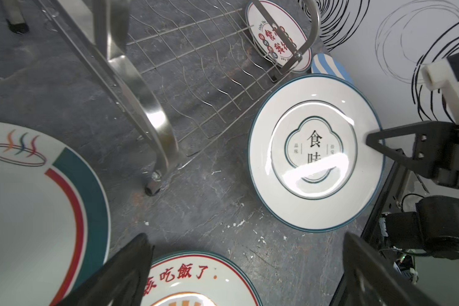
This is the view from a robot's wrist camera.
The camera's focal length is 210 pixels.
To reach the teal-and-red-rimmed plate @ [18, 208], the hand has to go left.
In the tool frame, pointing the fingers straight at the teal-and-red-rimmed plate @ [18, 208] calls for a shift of 196 mm to the left and 53 mm down.
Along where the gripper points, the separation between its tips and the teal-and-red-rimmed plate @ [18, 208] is 69 mm.
